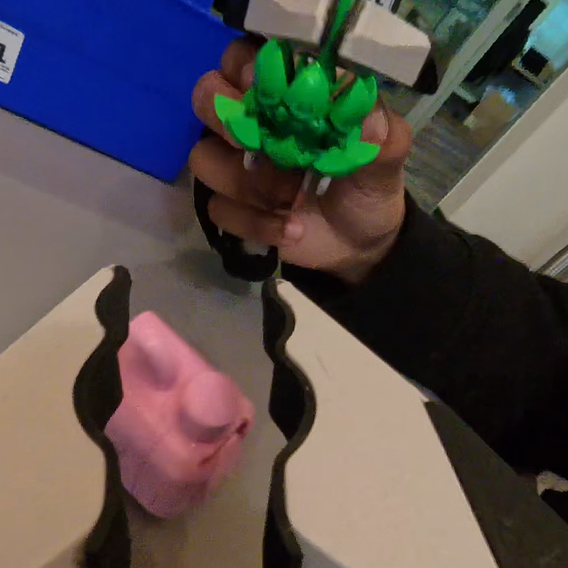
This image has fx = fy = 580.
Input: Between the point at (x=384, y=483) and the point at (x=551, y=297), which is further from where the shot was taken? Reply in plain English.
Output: Probably the point at (x=551, y=297).
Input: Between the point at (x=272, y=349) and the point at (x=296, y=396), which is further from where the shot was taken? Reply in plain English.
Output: Probably the point at (x=272, y=349).
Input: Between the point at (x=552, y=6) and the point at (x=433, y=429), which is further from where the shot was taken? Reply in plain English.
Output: Probably the point at (x=552, y=6).
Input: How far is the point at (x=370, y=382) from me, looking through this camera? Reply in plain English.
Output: That's 9.9 centimeters.
